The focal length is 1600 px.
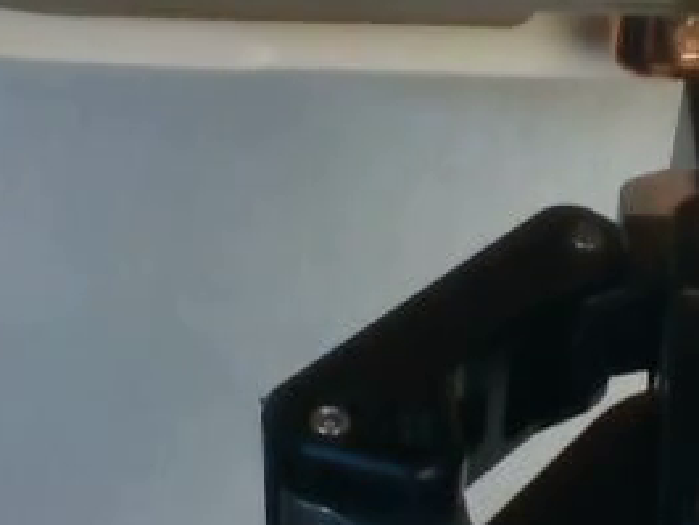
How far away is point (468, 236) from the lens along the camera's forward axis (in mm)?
417

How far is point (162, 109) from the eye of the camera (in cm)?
41.2

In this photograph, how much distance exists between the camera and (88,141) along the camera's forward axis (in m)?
0.416

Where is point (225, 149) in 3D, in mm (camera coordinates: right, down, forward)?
(-31, -28, 414)

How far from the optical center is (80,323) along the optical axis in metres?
0.433

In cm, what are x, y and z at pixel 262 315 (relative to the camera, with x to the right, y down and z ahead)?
(-2.3, 1.4, 42.9)

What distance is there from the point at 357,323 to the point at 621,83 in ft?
0.307

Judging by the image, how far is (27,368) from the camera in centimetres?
43.8

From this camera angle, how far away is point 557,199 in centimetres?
41.1

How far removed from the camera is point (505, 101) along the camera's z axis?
0.404 meters

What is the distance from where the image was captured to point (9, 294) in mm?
431

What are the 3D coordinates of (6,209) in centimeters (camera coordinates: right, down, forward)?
(-8.7, -1.3, 42.4)

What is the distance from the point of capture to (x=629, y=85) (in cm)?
40.1
